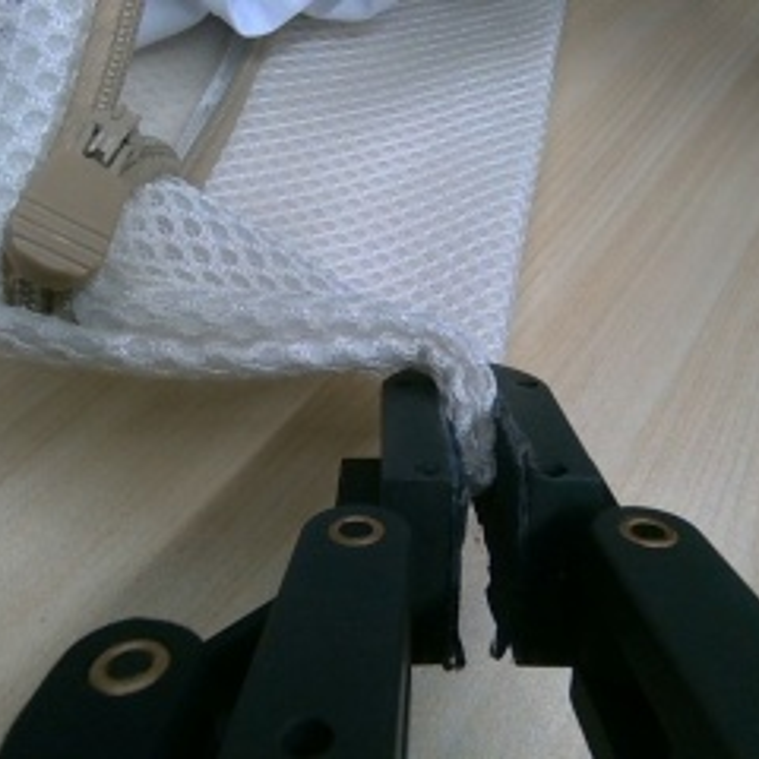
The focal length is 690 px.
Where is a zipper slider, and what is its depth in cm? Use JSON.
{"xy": [64, 216], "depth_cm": 8.6}
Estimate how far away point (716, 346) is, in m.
0.16
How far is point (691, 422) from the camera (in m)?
0.15
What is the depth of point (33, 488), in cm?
11.0
